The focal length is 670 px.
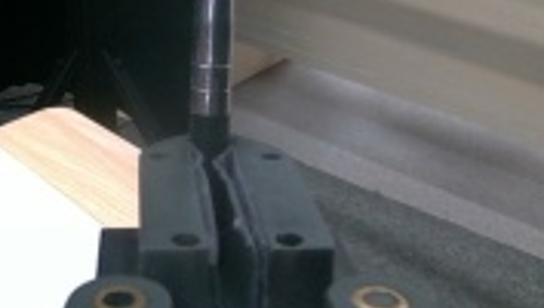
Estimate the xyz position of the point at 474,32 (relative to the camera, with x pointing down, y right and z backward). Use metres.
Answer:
(-0.230, 0.374, -1.352)

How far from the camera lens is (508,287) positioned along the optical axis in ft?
4.689

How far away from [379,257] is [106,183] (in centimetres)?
106.6

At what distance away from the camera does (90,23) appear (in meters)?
1.298

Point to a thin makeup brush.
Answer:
(210, 1)

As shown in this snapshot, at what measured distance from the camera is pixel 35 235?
403 mm

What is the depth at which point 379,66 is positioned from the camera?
1.510 m

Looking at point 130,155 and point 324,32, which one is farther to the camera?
point 324,32

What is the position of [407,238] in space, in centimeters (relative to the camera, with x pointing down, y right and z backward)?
(18.4, 28.4, -153.1)

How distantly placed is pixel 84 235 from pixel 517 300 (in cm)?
118.1

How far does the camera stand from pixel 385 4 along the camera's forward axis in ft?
4.712

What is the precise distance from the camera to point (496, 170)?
1735 millimetres

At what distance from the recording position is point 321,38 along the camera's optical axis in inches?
61.86

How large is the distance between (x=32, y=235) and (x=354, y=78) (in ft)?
4.027

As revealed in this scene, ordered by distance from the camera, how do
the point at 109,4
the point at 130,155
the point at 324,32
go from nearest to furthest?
the point at 130,155, the point at 109,4, the point at 324,32

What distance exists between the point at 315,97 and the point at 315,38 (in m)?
0.452

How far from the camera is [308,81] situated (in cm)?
210.5
